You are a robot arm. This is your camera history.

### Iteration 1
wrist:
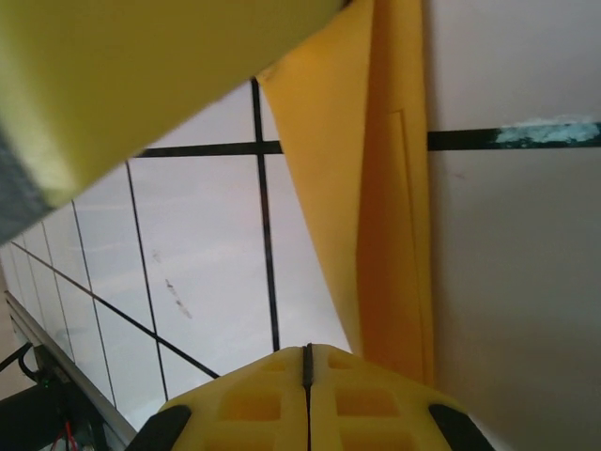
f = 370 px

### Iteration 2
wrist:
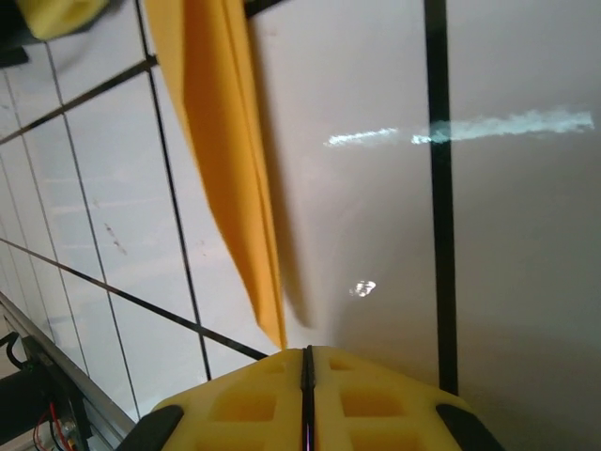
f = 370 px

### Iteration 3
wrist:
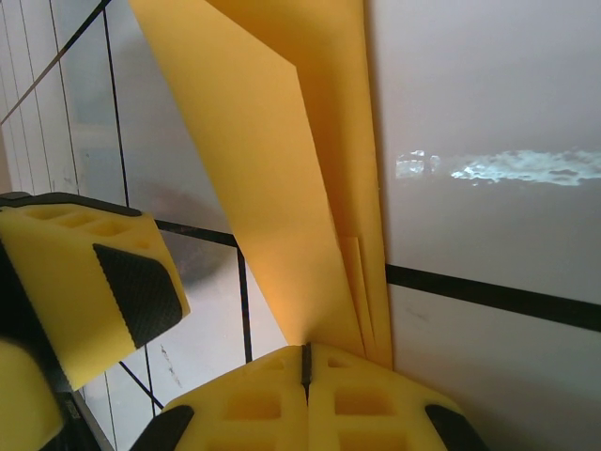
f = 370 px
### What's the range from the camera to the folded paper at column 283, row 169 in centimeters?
8 cm

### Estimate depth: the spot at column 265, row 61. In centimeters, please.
7 cm

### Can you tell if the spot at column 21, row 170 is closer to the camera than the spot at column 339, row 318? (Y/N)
N

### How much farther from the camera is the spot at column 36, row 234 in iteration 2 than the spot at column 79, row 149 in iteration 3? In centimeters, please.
7 cm

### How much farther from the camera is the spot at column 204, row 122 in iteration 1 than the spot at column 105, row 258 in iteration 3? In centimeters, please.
4 cm

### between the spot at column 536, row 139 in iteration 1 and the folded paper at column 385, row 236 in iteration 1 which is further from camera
the folded paper at column 385, row 236 in iteration 1

